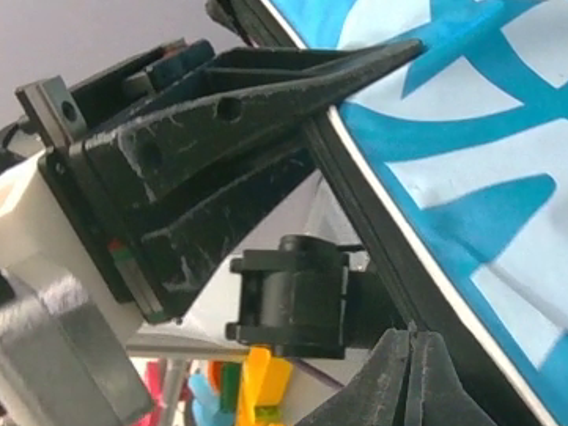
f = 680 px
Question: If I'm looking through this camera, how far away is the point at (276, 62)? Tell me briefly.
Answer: Maybe 27 cm.

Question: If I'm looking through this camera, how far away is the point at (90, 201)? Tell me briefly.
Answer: Maybe 22 cm.

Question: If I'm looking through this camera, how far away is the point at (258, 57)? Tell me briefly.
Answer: Maybe 27 cm.

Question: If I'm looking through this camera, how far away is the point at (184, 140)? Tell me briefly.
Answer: Maybe 22 cm.

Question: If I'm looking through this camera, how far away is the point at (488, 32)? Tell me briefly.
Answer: Maybe 25 cm.

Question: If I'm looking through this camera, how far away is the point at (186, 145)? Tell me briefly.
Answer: Maybe 22 cm.

